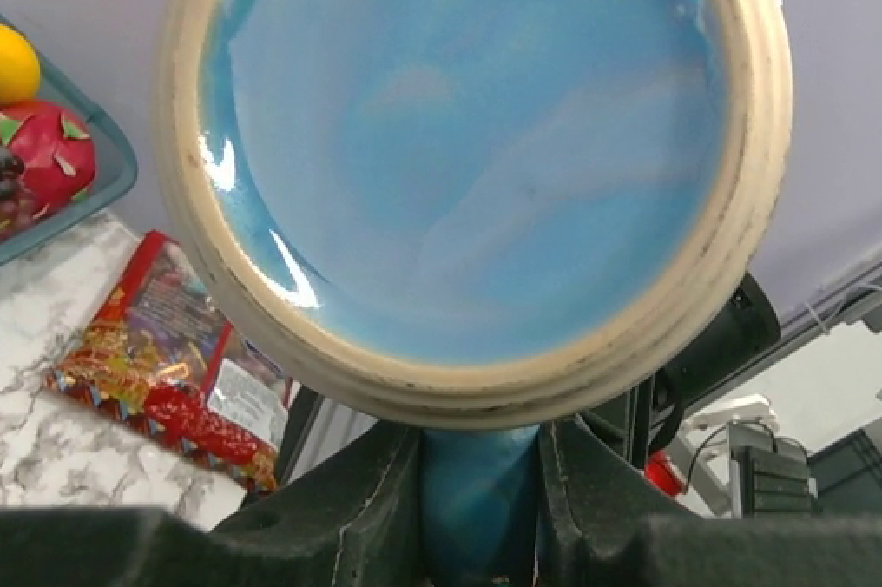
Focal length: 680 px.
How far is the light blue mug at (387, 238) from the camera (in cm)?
8.8
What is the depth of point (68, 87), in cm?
64.4
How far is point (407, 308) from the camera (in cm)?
9.1
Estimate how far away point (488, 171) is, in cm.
9.1
